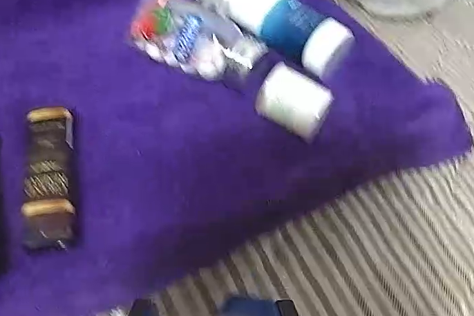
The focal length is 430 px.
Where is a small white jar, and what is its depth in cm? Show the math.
Location: (292, 101)
Opposite edges: (262, 84), (324, 118)
Apparent span = √((324 - 262)² + (118 - 84)²) = 71 px
Real span ≈ 3.6 cm
Depth = focal length · real span / apparent span = 430 · 3.6 / 71 = 21.8 cm
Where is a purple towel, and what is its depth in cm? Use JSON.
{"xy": [150, 166], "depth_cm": 20.3}
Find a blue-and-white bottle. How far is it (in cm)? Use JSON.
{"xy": [279, 21], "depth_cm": 23.7}
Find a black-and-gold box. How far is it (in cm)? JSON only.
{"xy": [49, 178], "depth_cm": 18.1}
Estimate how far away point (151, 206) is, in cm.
19.1
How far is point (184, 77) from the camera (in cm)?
23.9
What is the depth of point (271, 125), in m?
0.226
